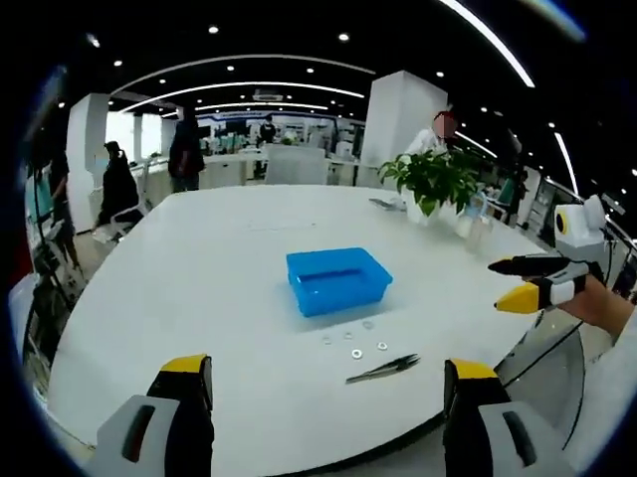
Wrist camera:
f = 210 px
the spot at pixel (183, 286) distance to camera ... 34.7 centimetres
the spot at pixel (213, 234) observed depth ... 54.1 centimetres
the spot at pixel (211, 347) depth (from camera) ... 25.5 centimetres
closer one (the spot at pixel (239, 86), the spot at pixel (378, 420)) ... The spot at pixel (378, 420)
